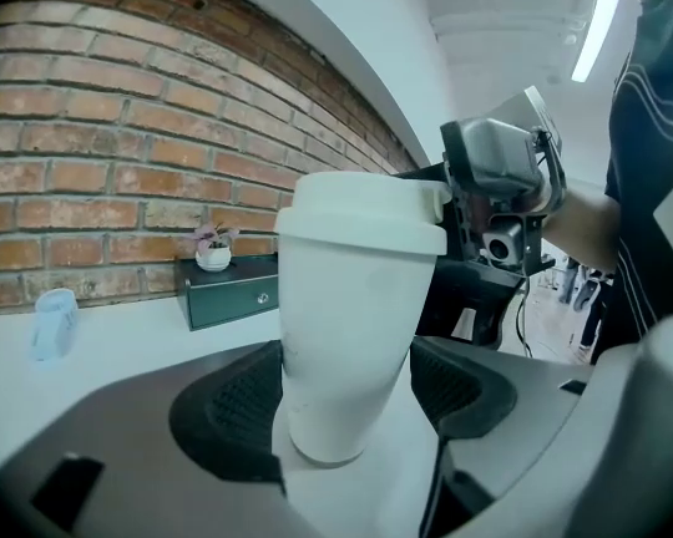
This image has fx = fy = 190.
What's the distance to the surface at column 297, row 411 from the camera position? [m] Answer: 0.091 meters
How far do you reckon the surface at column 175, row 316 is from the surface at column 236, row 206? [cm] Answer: 25.3 centimeters
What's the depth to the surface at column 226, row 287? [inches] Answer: 10.5 inches
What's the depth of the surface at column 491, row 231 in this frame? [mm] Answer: 121 millimeters
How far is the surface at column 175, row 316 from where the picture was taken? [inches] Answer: 10.1 inches
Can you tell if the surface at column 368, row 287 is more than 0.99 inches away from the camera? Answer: yes
